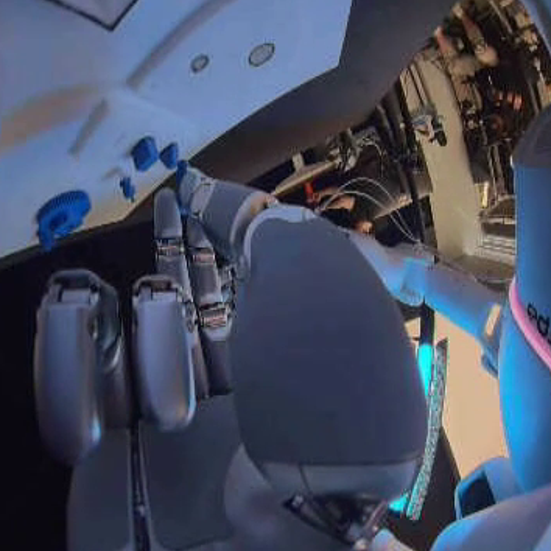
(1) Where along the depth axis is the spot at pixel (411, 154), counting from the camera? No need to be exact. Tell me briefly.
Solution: About 0.52 meters.
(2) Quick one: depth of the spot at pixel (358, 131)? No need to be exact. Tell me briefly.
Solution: The spot at pixel (358, 131) sits about 1.16 meters away.
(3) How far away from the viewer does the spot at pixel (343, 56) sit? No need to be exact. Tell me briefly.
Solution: Depth: 0.18 meters.
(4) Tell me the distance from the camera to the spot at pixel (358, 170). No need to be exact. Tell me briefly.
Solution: 1.45 meters or so.
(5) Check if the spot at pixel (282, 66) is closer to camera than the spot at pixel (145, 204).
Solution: Yep.
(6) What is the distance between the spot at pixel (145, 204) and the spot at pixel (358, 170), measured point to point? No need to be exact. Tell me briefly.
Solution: About 1.52 meters, straight-line.
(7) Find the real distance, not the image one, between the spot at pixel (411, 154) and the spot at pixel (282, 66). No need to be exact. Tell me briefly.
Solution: Estimated: 0.56 meters.
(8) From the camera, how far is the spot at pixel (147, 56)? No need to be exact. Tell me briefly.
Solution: I'd say 0.08 meters.
